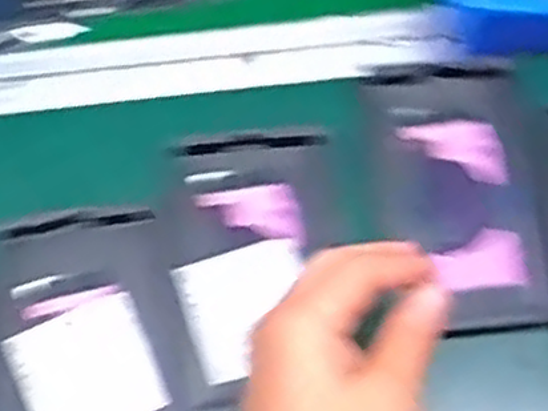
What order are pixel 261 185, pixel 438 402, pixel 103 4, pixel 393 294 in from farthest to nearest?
pixel 103 4
pixel 261 185
pixel 438 402
pixel 393 294

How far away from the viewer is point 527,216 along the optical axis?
51.5 cm

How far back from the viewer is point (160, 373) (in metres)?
0.484

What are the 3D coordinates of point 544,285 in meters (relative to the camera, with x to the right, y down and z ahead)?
(0.147, 0.043, 0.495)

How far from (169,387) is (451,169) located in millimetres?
199

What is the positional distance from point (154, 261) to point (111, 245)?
0.027 m

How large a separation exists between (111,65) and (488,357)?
0.279m

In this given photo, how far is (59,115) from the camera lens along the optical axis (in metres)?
0.547

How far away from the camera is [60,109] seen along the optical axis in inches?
21.63

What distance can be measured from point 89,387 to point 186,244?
0.092 metres

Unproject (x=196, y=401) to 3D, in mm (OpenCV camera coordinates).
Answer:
(-40, 101, 476)

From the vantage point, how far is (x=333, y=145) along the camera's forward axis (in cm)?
52.1

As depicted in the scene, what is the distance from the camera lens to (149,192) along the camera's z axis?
0.517 meters

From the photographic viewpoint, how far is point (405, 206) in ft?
1.712

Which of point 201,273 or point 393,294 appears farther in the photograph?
point 201,273

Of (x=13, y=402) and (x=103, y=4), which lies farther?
(x=103, y=4)

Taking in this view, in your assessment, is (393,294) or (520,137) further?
(520,137)

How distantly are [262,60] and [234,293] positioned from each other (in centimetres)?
15.4

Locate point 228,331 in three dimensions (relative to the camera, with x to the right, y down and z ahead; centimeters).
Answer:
(-2.4, 6.7, 48.8)

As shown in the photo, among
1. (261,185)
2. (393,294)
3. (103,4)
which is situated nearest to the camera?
(393,294)

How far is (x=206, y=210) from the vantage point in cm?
51.5

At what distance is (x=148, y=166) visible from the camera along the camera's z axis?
52.3cm

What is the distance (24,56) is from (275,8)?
0.164m
